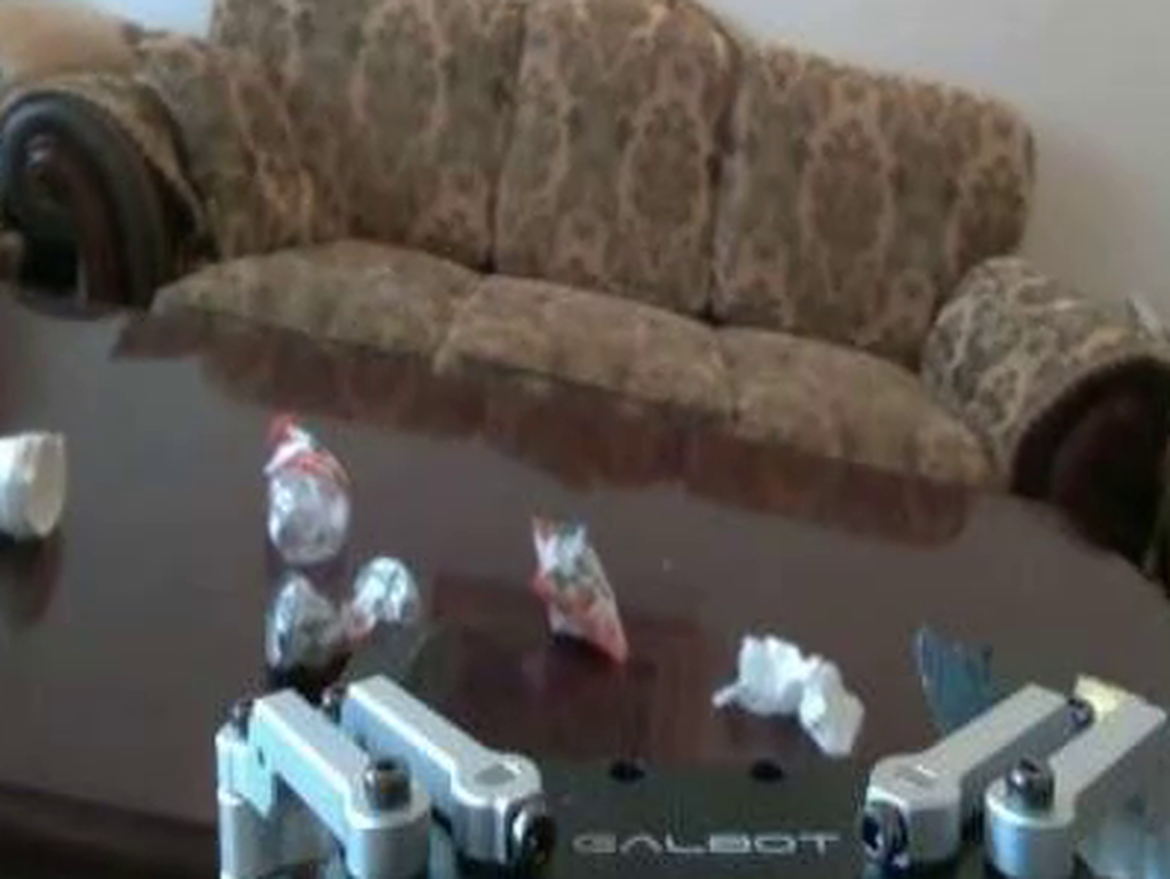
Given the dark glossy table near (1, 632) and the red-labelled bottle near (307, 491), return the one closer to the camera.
the dark glossy table
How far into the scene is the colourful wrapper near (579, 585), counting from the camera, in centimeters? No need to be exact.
88 cm
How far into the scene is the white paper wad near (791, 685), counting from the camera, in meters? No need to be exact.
0.85 m
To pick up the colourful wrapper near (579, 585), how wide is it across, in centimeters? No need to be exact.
6 cm
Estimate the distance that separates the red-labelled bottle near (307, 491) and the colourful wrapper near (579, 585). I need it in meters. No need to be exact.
0.27 m
